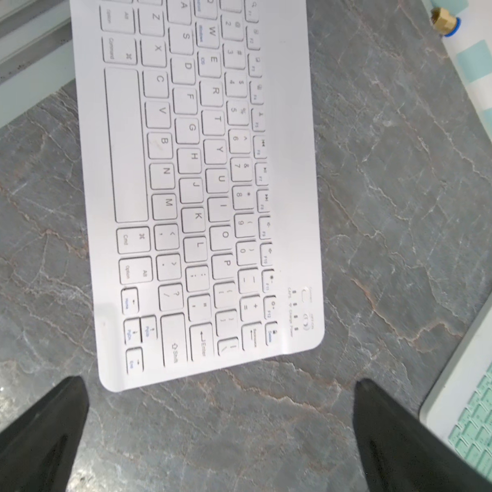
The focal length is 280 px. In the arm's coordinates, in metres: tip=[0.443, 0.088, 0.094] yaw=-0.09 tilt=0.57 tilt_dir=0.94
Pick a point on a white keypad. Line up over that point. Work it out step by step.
White keypad: pixel (203, 190)
Where the gripper would land: (177, 329)
Gap right in the image ≈ 0.017 m
Gap up in the image ≈ 0.080 m
Image right, in the arm's axes = (cos(yaw), sin(yaw)) = (cos(-0.09), sin(-0.09)) = (0.996, -0.090)
Image up, in the arm's axes = (-sin(yaw), cos(yaw)) = (0.090, 0.996)
Move = gap right · image right + gap up · image up = 0.017 · (0.996, -0.090) + 0.080 · (0.090, 0.996) = (0.024, 0.078) m
Target = tip + move = (0.443, 0.088) + (0.024, 0.078) = (0.467, 0.166) m
Length of the move = √(0.024² + 0.078²) = 0.082 m
Already lined up (within 0.02 m)? 0.082 ≥ 0.02, so no
